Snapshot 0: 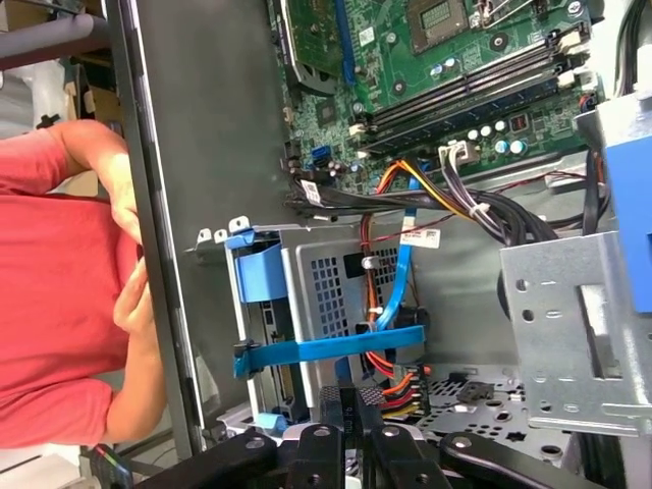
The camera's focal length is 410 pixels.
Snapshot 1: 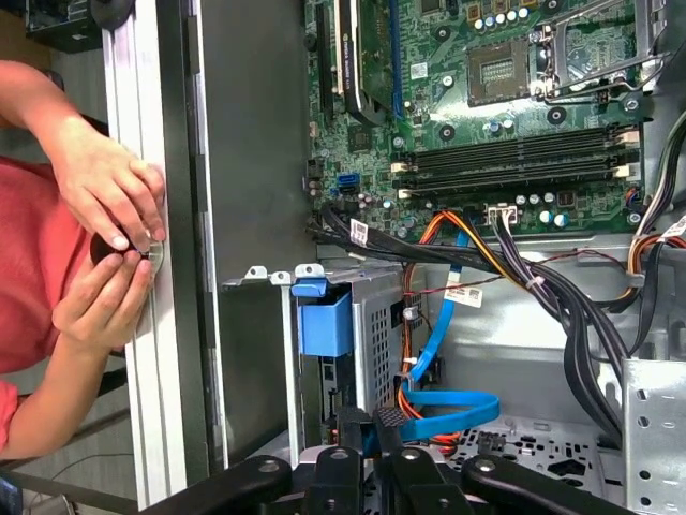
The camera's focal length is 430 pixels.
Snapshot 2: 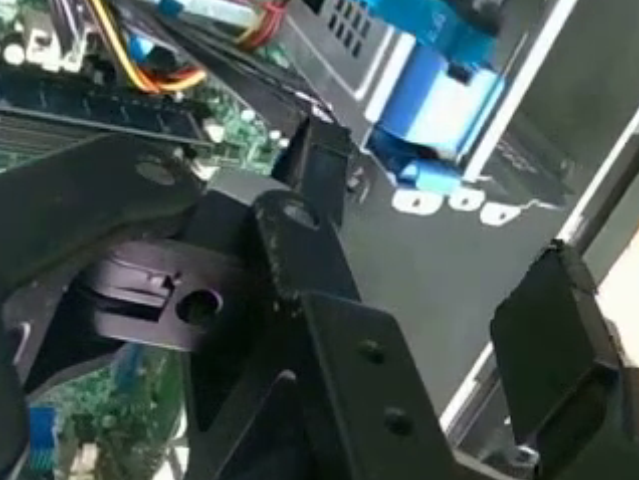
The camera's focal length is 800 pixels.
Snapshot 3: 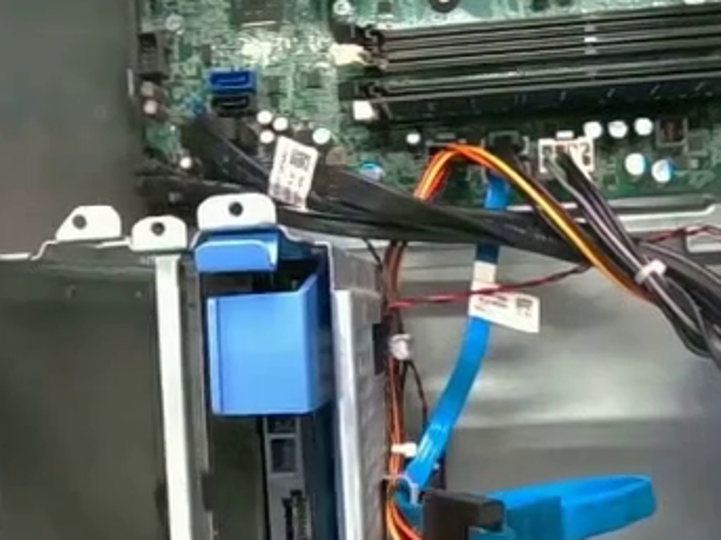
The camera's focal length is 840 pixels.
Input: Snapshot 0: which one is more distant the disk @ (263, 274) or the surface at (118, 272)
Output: surface at (118, 272)
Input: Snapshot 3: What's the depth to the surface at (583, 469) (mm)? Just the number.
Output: 324
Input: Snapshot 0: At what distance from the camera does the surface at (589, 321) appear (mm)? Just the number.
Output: 122
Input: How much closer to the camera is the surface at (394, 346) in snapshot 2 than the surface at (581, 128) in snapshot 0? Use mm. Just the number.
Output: 44
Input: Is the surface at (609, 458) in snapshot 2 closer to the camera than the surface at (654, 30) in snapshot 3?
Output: Yes
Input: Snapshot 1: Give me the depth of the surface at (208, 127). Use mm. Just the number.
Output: 236
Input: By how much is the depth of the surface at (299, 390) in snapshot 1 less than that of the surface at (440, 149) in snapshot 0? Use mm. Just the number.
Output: 40
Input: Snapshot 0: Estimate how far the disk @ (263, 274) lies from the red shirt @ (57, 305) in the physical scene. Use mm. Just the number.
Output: 626
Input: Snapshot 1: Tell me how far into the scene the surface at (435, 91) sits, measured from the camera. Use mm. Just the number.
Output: 327
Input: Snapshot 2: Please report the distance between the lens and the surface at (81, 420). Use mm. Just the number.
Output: 443
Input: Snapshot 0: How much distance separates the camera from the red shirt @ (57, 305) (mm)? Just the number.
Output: 678
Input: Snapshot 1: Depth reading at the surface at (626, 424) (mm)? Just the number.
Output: 158
